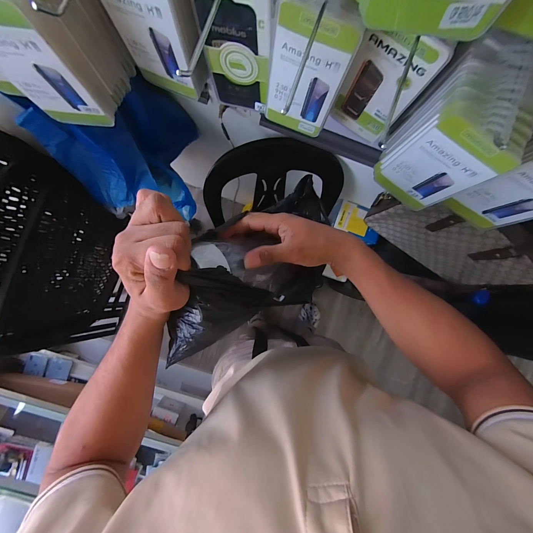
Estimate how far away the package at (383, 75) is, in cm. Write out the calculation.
Endpoints: (430, 36), (347, 129)
True size ≈ 16.0 cm
Size in the image = √((430 − 347)² + (129 − 36)²) = 125 px
Focal length ≈ 250 px
Distance from the camera = focal length × true size / size in the image = 250 × 16.0 / 125 = 32.0 cm
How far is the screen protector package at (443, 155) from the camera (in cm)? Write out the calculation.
Endpoints: (381, 186), (532, 117)
True size ≈ 21.5 cm
Size in the image = √((532 − 381)² + (186 − 117)²) = 166 px
Distance from the camera = focal length × true size / size in the image = 250 × 21.5 / 166 = 32.4 cm
